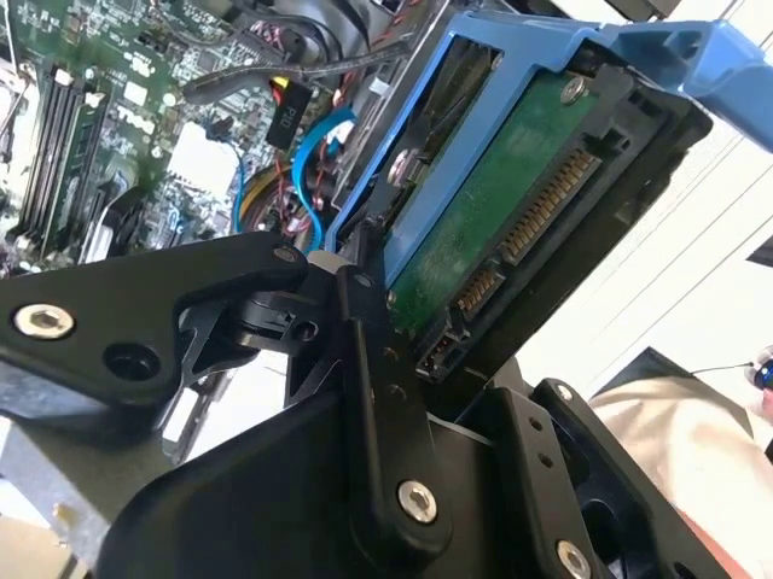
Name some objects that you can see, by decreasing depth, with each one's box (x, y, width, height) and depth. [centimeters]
1. green motherboard: [0, 0, 275, 269], 33.6 cm
2. black cable: [239, 4, 105, 58], 31.2 cm

